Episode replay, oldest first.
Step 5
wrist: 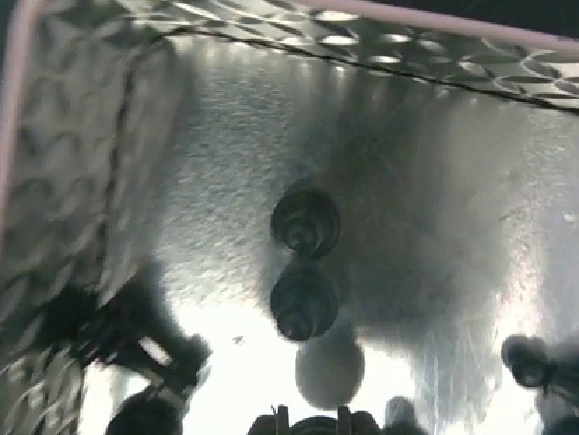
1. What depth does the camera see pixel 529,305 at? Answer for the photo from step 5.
approximately 12.3 centimetres
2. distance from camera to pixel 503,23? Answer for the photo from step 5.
approximately 12.2 centimetres
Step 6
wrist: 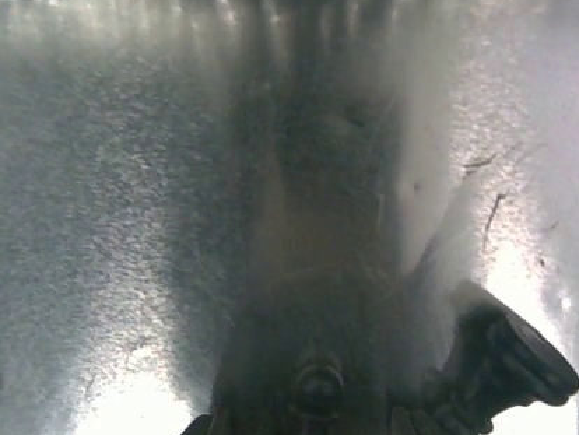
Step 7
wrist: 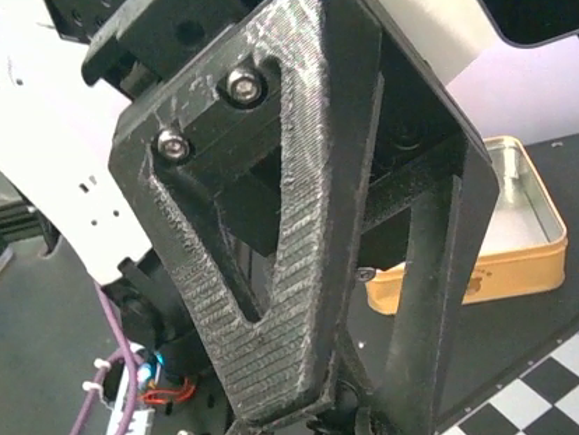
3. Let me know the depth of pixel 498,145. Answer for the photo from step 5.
approximately 12.0 centimetres
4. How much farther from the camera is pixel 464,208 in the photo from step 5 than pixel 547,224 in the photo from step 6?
3.2 centimetres
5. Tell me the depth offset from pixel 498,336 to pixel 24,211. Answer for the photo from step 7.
approximately 40.6 centimetres
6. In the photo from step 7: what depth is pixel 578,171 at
approximately 60.6 centimetres
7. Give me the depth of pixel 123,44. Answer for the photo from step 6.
approximately 9.2 centimetres
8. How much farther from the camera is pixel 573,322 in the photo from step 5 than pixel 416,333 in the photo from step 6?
2.9 centimetres
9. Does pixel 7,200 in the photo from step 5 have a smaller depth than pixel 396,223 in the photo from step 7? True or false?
true
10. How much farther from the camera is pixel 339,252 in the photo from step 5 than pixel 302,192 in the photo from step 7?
3.9 centimetres
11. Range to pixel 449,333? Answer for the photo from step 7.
approximately 10.5 centimetres
